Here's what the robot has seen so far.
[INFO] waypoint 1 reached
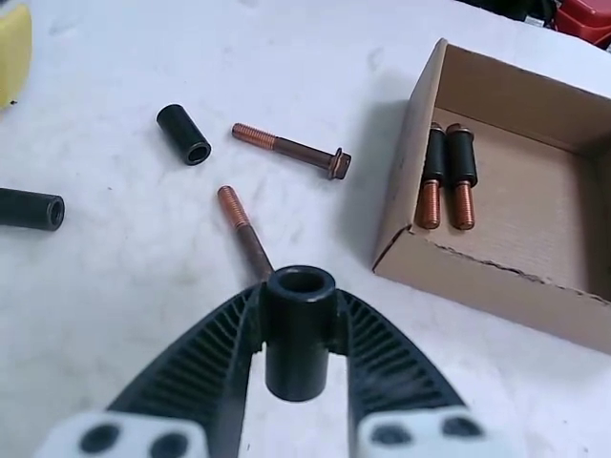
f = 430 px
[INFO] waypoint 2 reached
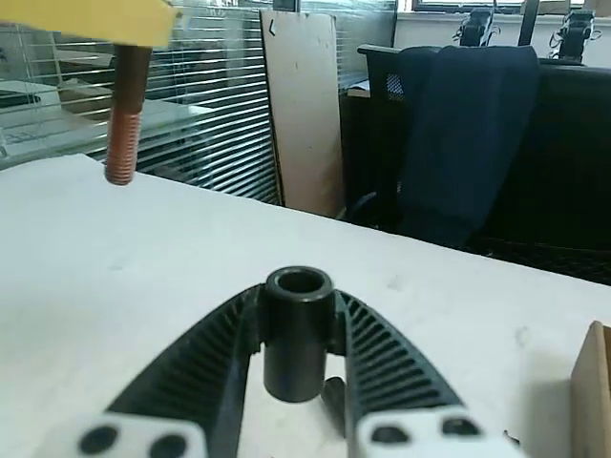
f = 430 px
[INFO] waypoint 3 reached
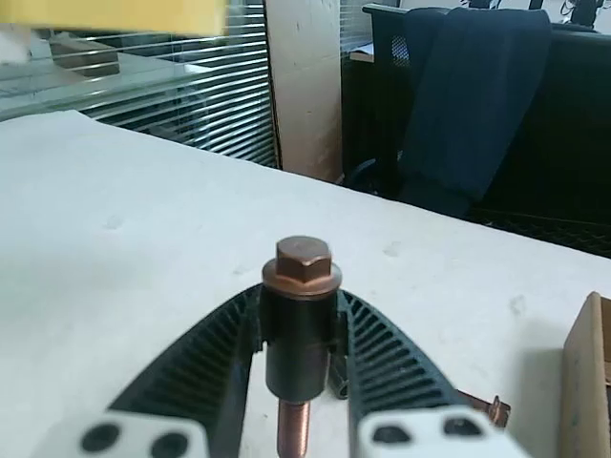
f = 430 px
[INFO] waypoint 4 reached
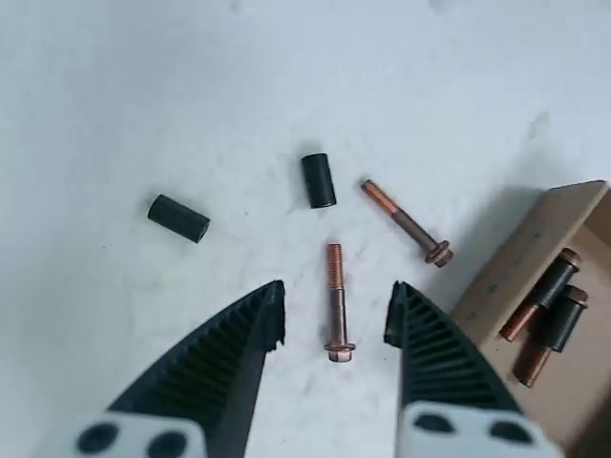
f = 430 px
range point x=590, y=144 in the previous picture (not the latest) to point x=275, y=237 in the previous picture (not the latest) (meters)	0.433
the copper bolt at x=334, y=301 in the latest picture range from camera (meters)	0.277
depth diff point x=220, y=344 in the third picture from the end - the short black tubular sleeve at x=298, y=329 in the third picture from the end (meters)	-0.021
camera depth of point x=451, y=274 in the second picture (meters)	0.398
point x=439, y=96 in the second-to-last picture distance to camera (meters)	0.487
